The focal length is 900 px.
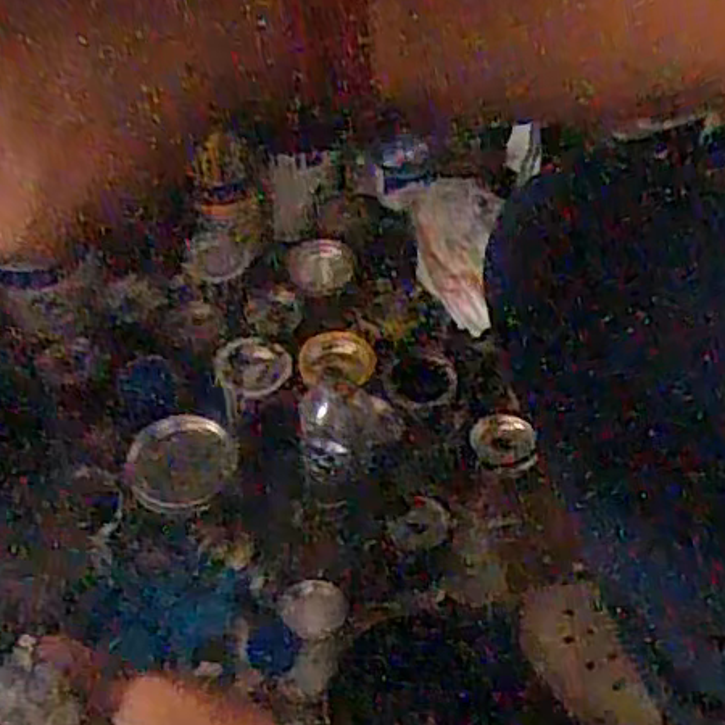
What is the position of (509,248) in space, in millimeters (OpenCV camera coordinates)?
(130, -99, 806)

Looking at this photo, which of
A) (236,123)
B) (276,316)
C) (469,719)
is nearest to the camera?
(469,719)

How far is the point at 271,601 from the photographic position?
76.8 centimetres

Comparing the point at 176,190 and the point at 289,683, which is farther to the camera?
the point at 176,190

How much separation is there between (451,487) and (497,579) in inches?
3.53

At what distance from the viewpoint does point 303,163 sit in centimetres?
86.1

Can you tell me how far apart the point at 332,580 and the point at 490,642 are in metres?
0.146

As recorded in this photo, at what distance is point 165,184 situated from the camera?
885 mm

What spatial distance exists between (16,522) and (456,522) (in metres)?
0.374

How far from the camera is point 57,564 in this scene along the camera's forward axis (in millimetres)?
758

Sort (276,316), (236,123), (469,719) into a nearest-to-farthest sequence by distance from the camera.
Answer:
1. (469,719)
2. (236,123)
3. (276,316)

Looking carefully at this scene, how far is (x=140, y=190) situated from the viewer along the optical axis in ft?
2.926

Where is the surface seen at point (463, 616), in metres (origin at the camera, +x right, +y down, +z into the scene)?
(0.087, 0.219, 0.761)

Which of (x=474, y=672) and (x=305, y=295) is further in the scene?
(x=305, y=295)

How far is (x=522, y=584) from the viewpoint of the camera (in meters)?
0.763

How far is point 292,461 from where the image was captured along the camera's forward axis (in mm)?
801

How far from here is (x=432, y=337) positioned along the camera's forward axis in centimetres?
89.2

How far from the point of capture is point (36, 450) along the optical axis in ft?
2.498

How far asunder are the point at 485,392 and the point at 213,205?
32.6 centimetres

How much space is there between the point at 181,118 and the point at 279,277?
180 mm

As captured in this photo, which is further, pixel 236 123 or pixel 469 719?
pixel 236 123

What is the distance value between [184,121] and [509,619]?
1.697 ft

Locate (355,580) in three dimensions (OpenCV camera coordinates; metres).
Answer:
(-0.006, 0.192, 0.781)
